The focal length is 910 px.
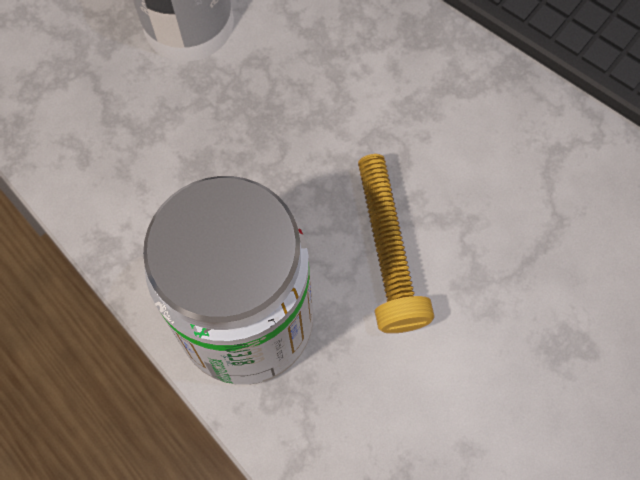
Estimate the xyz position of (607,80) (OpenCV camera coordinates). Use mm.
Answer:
(167, -93, 528)

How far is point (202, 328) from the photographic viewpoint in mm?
390

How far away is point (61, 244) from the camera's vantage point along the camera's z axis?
51.1 centimetres

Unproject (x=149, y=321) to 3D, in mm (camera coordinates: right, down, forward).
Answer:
(-93, 44, 494)

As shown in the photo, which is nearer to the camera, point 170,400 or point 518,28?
point 518,28

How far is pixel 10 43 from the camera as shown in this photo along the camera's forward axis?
1.839 ft

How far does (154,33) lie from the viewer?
0.534 meters

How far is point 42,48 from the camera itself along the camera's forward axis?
559 millimetres

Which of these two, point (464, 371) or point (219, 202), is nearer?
point (219, 202)

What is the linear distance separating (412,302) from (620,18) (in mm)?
225

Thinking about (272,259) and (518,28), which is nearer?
(272,259)

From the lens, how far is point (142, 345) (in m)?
0.490

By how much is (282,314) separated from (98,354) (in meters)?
1.050

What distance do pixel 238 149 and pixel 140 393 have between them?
2.968ft

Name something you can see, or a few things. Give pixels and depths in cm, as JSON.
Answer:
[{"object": "jar", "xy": [231, 278], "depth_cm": 38.1}]

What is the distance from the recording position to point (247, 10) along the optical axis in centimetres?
56.6

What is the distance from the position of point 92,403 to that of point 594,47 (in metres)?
1.029

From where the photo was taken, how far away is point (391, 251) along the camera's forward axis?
482mm
